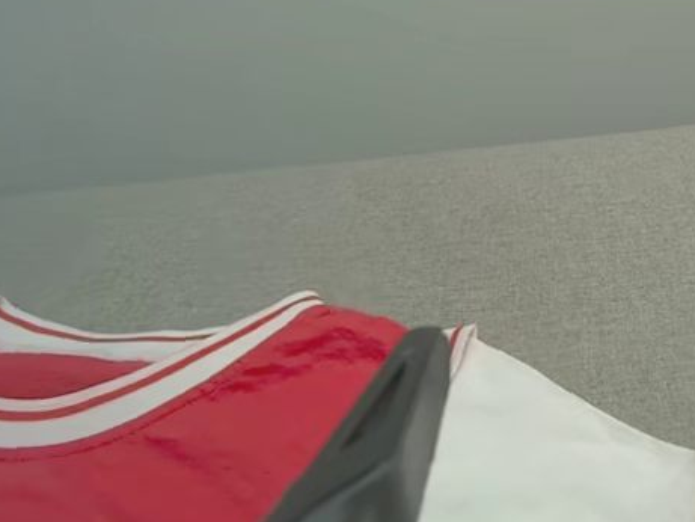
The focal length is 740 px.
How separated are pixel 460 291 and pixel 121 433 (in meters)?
0.134

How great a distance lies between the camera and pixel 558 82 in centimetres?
57.6

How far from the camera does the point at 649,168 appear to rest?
1.224 ft

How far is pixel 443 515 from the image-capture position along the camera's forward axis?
0.220m

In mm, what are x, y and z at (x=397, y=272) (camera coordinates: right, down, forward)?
(22, 5, 337)

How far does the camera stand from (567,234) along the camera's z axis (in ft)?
1.088

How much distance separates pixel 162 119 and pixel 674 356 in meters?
0.547

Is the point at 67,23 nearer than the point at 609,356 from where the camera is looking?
No

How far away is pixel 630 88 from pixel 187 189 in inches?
13.21

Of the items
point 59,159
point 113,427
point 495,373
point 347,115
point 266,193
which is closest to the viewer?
point 495,373

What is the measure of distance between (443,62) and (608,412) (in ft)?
1.346

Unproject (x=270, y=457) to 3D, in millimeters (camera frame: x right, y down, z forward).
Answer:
(-24, 65, 258)

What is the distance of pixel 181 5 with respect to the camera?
2.064ft

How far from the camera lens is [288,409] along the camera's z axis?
0.901ft

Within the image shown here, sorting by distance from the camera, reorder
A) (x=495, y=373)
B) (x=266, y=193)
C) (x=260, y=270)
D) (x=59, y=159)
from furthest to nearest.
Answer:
(x=59, y=159), (x=266, y=193), (x=260, y=270), (x=495, y=373)

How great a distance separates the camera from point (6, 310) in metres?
0.371

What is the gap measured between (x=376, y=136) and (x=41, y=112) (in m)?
0.290

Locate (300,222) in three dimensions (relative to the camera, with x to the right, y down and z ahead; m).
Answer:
(-0.022, -0.019, 0.397)

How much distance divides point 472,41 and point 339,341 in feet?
1.186

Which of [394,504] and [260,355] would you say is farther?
[260,355]

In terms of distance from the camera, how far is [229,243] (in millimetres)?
391

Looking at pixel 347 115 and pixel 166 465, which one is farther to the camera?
pixel 347 115

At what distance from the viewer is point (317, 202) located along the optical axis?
0.415 meters
